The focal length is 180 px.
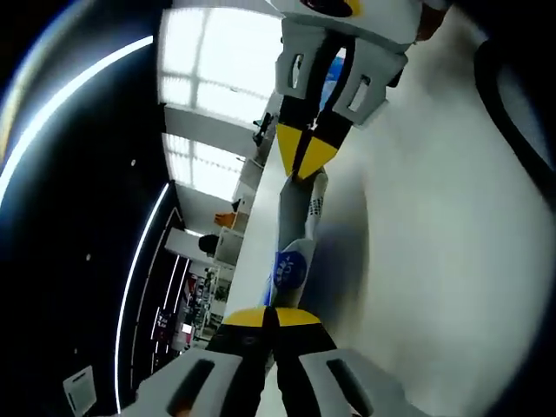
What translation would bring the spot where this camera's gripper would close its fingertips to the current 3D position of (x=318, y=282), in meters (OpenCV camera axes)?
(0.047, 0.014, 0.055)

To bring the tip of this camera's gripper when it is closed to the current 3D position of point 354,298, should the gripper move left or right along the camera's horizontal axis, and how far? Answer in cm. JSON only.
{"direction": "right", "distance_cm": 6.4}

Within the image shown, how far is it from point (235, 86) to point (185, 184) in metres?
2.984

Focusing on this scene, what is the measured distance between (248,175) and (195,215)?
11.957 ft

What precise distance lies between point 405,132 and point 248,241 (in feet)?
2.303

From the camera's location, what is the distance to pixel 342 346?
0.110 metres

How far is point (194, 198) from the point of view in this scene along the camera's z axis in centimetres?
456.3

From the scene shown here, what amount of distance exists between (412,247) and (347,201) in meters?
0.096

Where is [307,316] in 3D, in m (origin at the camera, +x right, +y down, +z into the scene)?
(0.019, 0.055, 0.094)

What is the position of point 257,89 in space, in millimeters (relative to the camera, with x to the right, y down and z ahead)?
(-229, -1676, 1923)

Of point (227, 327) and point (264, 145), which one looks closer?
point (227, 327)

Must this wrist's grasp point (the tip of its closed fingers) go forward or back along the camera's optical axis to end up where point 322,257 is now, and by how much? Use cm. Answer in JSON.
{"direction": "forward", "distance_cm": 6.5}

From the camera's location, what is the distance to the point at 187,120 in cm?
243.1

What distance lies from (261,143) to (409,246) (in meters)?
2.425

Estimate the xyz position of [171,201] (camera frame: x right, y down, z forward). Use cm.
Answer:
(-282.0, -52.5, 441.9)

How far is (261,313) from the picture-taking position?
0.103 m

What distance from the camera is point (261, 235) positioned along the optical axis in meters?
0.546

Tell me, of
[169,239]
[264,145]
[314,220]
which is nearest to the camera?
[314,220]

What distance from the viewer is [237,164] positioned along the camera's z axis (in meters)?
3.272

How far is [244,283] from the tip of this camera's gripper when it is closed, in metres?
0.472

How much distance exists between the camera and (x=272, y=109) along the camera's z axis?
2.126m

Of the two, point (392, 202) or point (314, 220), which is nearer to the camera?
point (392, 202)

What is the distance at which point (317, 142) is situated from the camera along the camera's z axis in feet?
0.489

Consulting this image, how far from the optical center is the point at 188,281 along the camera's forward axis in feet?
15.255

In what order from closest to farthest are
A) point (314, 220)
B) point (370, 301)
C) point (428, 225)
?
point (428, 225)
point (370, 301)
point (314, 220)

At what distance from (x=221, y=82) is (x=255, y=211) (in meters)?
2.133
